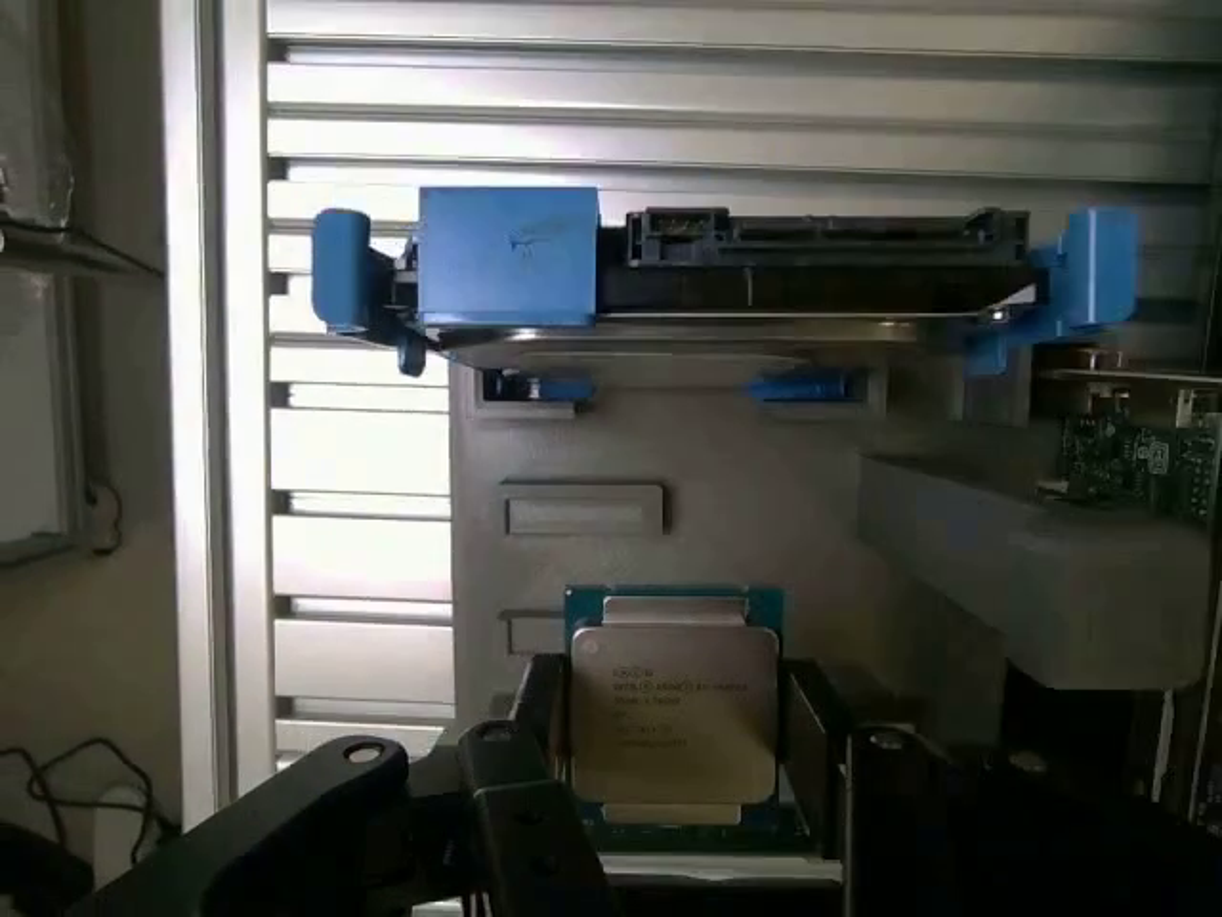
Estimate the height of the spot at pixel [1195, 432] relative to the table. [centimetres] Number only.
8.1
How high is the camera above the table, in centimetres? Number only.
27.0
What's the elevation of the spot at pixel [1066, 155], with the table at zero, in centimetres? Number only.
0.0
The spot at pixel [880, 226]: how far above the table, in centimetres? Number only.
15.4
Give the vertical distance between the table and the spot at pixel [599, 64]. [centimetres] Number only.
0.0
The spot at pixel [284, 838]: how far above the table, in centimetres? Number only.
19.5
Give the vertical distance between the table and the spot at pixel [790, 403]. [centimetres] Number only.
1.6
